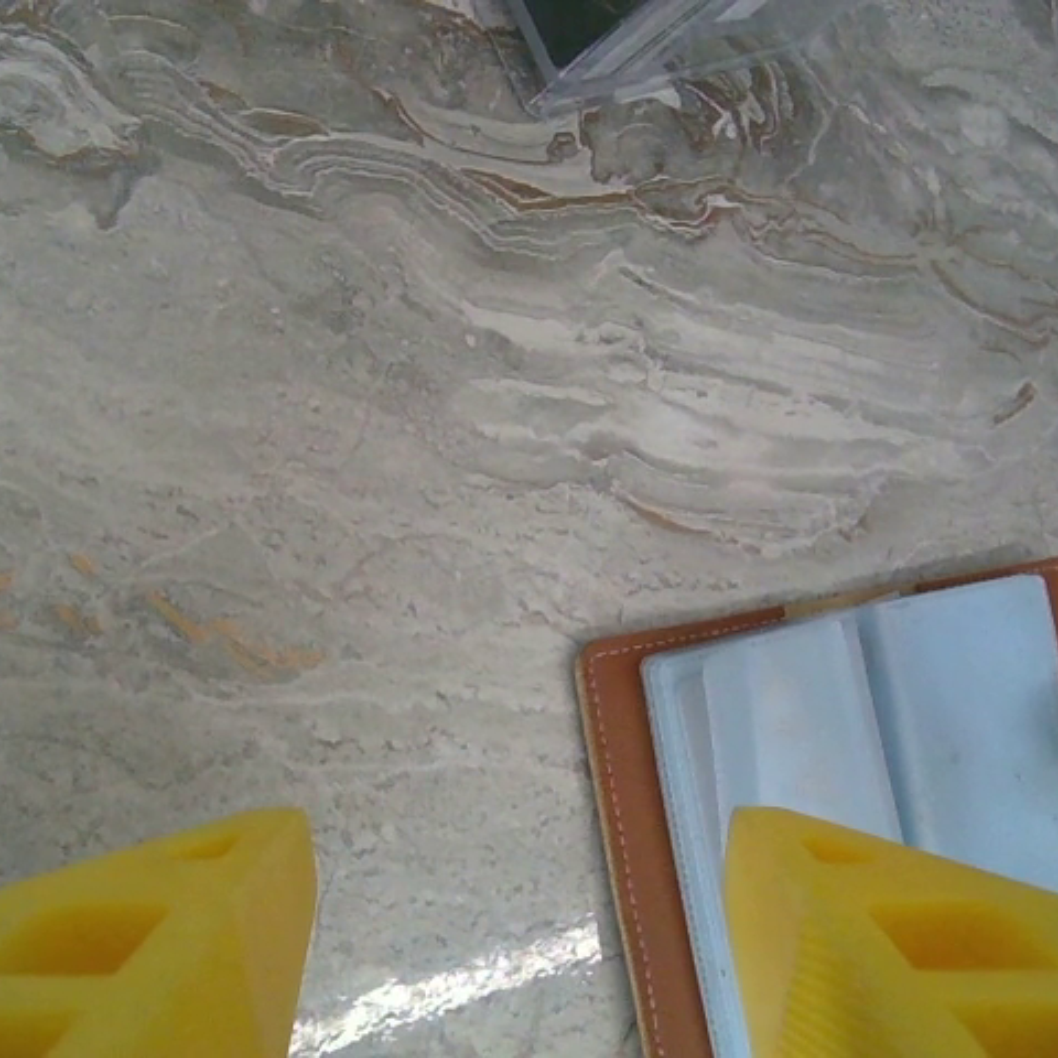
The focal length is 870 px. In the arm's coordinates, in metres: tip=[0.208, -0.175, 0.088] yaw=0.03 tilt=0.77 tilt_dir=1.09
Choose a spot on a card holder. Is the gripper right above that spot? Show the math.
Card holder: at (893, 750)
Going straight down, the gripper lands at: (343, 795)
Offset right in the picture ≈ 0.130 m
Offset up in the picture ≈ 0.006 m
Picture right, in the arm's axes = (cos(yaw), sin(yaw)) = (cos(0.03), sin(0.03)) = (1.000, 0.030)
Picture up, in the arm's axes = (-sin(yaw), cos(yaw)) = (-0.030, 1.000)
Move = offset right * picture right + offset up * picture up = 0.130 * (1.000, 0.030) + 0.006 * (-0.030, 1.000) = (0.130, 0.010) m
New position = tip + move = (0.208, -0.175) + (0.130, 0.010) = (0.338, -0.165) m
Length of the move = sqrt(0.130^2 + 0.010^2) = 0.130 m
Lined up (within 0.02 m)? 0.130 >= 0.02, so no
